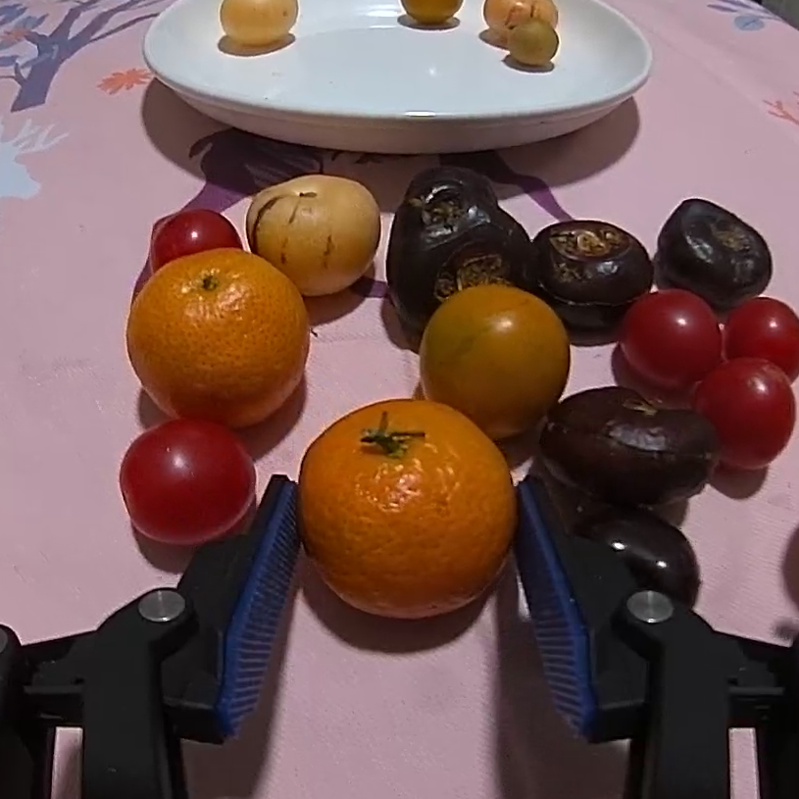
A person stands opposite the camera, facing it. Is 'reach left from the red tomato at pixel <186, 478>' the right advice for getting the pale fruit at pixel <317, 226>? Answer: yes
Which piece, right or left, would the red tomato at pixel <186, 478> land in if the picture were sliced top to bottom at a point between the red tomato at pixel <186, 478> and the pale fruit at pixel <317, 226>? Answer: left
